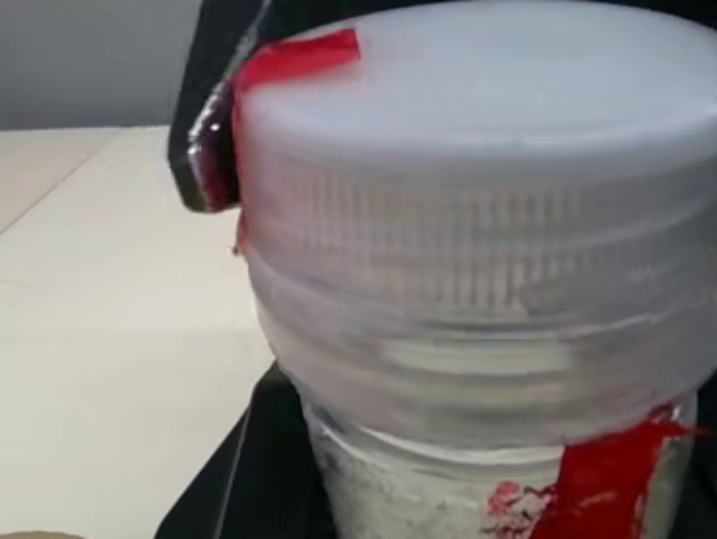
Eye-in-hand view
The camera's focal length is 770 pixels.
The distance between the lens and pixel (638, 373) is 5 cm.
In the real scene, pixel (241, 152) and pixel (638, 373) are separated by 3 cm, point to point.
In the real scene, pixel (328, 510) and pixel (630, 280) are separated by 3 cm, point to point.
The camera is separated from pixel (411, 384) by 5 cm.
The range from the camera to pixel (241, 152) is 6 cm.
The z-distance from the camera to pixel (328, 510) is 6 cm.
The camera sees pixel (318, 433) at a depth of 6 cm.
